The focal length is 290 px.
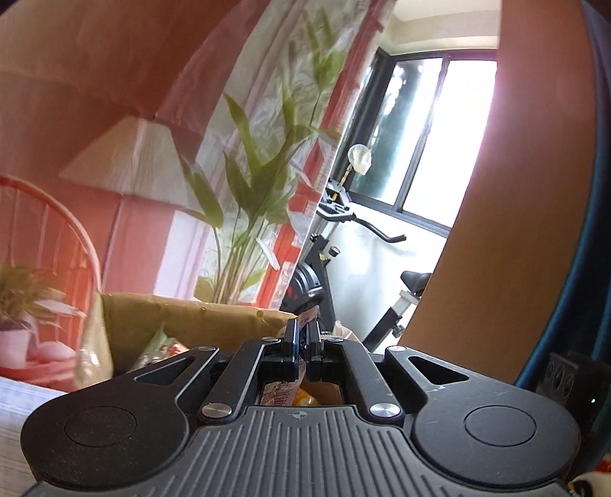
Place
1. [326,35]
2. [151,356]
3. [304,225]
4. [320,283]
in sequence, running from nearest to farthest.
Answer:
[151,356] → [326,35] → [304,225] → [320,283]

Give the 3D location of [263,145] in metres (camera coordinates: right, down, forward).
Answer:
(-0.076, -0.231, 0.548)

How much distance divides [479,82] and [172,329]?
6.454ft

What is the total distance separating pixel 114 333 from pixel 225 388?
0.994 feet

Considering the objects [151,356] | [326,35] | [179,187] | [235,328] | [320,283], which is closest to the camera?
[151,356]

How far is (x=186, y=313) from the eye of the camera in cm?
33.9

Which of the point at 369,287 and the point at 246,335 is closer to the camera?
the point at 246,335

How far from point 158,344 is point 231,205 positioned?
0.333m

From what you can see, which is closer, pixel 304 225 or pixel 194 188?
pixel 194 188

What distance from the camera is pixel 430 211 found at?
4.860ft

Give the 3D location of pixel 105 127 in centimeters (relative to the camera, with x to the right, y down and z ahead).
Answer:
(-28.4, -19.1, 31.2)

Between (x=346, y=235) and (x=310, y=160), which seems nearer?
(x=310, y=160)

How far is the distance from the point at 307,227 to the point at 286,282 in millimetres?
161

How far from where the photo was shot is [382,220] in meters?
1.523

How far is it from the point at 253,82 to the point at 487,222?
1.850ft

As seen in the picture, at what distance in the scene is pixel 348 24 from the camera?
0.546m

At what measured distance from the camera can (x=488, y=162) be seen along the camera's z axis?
535 millimetres

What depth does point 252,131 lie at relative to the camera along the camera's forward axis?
51.4 centimetres

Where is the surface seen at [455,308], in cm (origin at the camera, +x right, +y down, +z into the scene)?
(34.3, 11.1, 56.2)

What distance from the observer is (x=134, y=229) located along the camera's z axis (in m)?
0.421

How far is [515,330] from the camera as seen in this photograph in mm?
438

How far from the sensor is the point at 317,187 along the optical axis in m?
0.723

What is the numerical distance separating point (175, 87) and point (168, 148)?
4.06 inches
